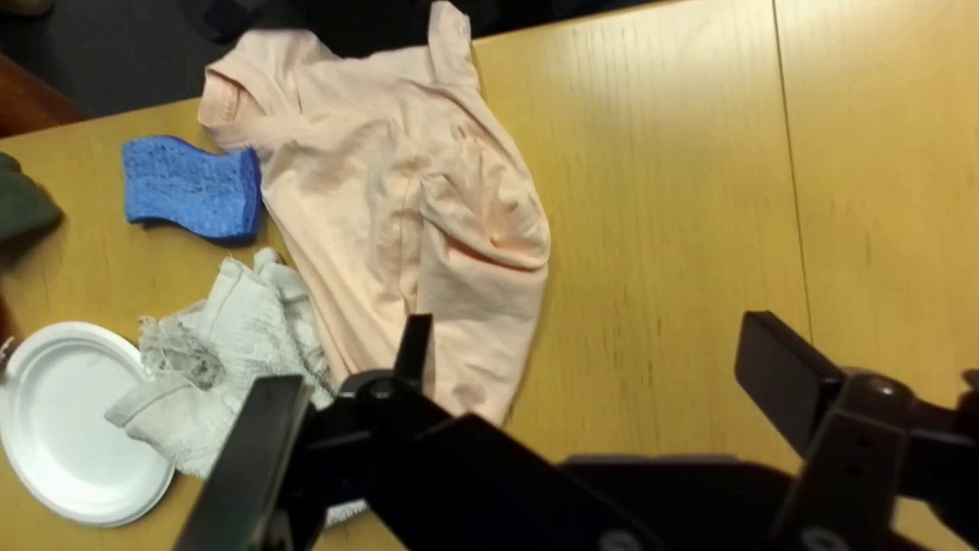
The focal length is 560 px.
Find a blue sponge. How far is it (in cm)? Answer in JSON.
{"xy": [190, 187], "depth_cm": 42.5}
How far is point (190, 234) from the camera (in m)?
0.452
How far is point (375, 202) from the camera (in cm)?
42.2
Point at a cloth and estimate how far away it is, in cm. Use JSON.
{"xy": [245, 337], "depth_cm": 38.8}
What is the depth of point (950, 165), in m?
0.355
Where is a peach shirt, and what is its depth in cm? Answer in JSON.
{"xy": [382, 175], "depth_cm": 41.2}
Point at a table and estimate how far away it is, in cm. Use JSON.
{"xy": [651, 230], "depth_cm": 39.3}
